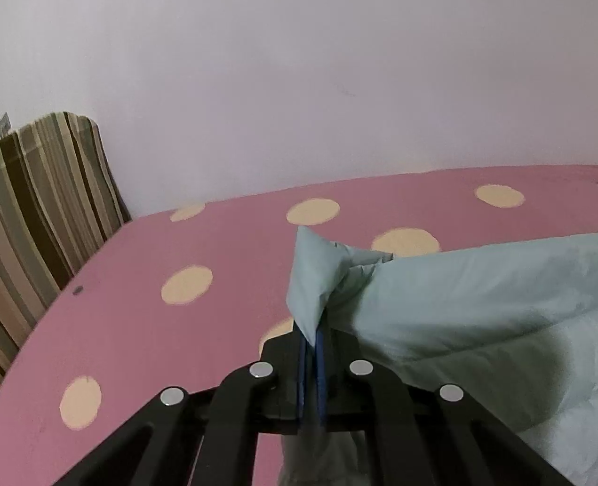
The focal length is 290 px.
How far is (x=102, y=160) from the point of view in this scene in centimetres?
79.9

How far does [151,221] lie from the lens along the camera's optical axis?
30.32 inches

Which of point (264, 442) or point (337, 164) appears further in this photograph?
point (337, 164)

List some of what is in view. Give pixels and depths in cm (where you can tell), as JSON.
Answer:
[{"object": "pale blue quilted jacket", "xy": [520, 301]}, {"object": "bed", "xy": [143, 338], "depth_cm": 38.5}]

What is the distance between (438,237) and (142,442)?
0.465 meters

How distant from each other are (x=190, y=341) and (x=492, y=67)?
0.930m

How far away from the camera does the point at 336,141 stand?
752 mm

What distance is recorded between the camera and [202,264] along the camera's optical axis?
20.46 inches

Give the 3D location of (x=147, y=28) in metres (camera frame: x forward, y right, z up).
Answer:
(0.600, -0.467, 0.642)

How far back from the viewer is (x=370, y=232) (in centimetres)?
48.4

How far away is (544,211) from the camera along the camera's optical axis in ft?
1.330

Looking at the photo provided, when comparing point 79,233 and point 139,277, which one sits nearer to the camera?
point 139,277

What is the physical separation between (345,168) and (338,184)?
5.46 inches

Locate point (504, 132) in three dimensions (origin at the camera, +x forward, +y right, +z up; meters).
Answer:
(0.637, 0.591, 0.323)

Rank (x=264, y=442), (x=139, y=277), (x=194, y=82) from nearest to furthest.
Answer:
(x=264, y=442)
(x=139, y=277)
(x=194, y=82)

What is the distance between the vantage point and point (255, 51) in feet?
2.104

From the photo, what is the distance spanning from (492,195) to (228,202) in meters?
0.632

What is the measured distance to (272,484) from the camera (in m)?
0.192
